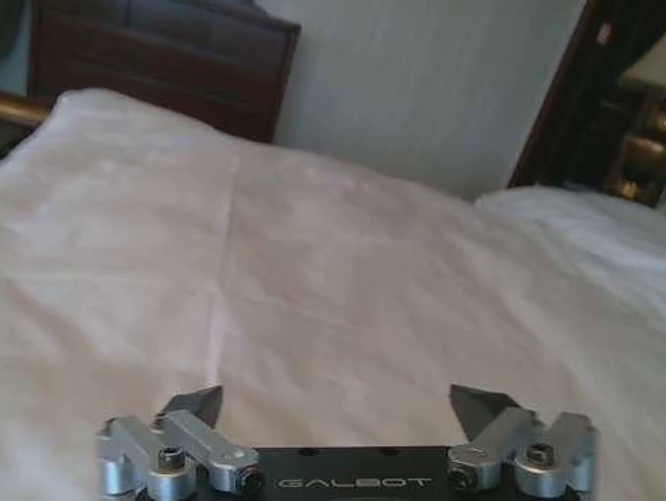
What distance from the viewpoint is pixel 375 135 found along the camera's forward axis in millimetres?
3319

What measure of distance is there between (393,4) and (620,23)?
1230 mm

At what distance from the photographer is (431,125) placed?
3.352 m

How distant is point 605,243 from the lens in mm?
1149

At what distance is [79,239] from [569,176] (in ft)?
10.827

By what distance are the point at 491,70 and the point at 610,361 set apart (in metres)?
2.952

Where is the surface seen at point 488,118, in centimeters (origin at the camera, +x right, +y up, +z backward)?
(93.3, 79.0, -339.5)

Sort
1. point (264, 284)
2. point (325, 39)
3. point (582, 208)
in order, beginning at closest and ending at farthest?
point (264, 284) < point (582, 208) < point (325, 39)

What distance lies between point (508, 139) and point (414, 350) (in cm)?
318.4

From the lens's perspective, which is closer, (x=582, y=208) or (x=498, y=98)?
(x=582, y=208)

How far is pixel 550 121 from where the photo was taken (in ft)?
10.852

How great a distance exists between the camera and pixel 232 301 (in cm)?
50.7

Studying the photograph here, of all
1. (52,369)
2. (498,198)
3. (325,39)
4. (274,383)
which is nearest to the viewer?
(52,369)

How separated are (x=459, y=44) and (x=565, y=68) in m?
0.623

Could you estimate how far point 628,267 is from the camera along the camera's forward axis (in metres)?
1.064

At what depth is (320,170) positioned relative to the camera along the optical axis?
1.081 metres

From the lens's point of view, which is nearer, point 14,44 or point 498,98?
point 14,44

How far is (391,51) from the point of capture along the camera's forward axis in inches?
123.96

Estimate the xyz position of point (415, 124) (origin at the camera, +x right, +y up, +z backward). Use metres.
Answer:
(0.488, 0.746, -3.333)

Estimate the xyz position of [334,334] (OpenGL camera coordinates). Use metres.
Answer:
(0.001, -0.080, -0.521)

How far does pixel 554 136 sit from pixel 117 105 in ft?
9.320

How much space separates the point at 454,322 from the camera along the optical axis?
0.633 meters

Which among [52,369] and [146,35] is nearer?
[52,369]
